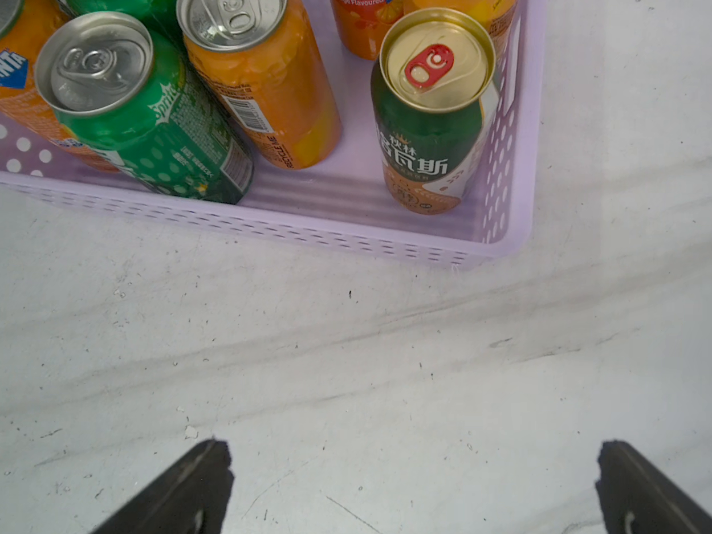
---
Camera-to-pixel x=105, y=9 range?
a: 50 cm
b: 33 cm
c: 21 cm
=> c
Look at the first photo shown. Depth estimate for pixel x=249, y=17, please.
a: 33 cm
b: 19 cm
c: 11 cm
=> b
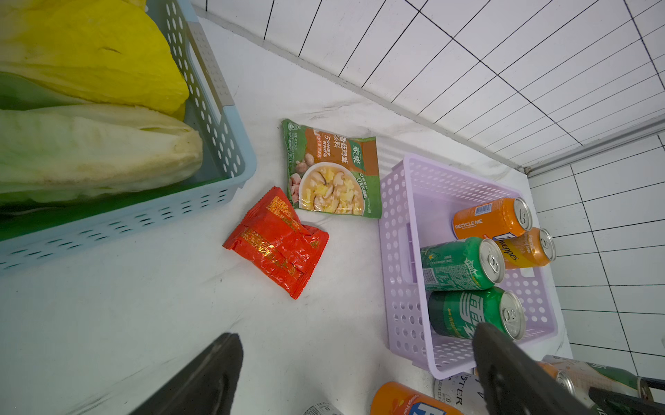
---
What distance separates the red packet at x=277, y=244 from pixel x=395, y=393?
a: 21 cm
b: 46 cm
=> a
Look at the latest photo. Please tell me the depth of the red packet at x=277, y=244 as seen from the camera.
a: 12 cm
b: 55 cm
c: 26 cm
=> c
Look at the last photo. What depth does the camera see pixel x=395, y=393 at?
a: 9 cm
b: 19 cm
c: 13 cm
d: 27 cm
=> d
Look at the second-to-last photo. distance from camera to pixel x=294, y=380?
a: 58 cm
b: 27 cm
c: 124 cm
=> b
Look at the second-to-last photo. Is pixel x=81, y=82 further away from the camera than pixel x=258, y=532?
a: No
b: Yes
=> a
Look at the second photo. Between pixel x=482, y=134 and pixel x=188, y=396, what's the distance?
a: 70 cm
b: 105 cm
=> a
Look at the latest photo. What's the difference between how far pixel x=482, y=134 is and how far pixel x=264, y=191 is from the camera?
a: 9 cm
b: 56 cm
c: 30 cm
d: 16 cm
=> c
